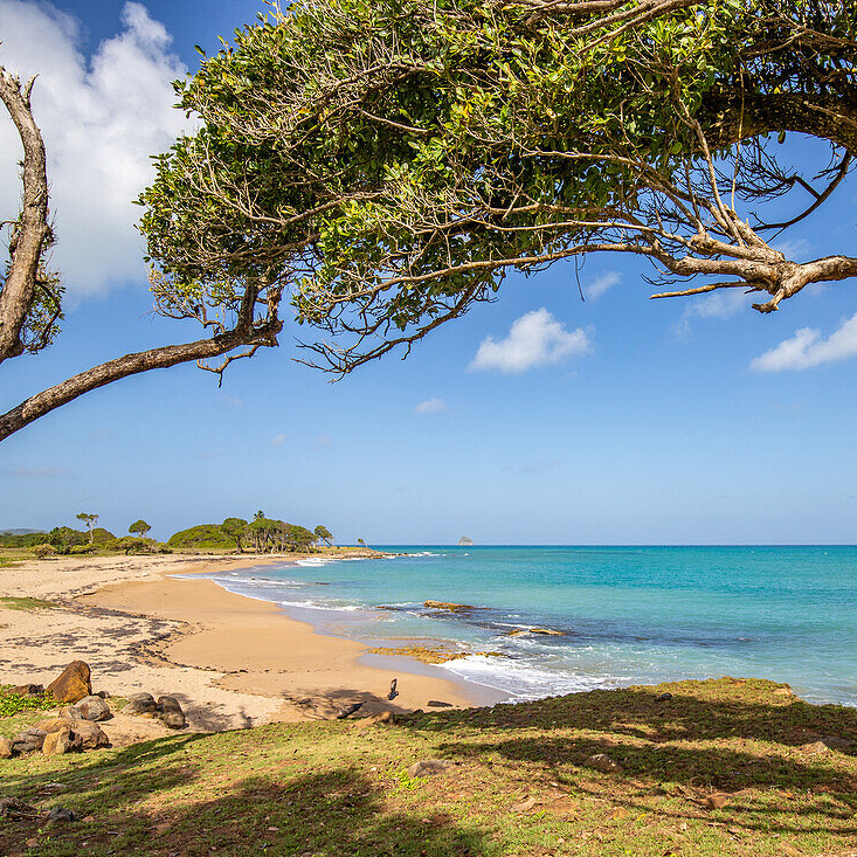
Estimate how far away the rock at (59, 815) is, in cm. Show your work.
Endpoints: (44, 818), (77, 815)
Real size ≈ 27.4 cm
Apparent size = sqrt((77 - 44)^2 + (818 - 815)^2) = 33 px
Focal length ≈ 630 px
Distance from the camera = focal length * real size / apparent size = 630 * 27.4 / 33 = 523.1 cm
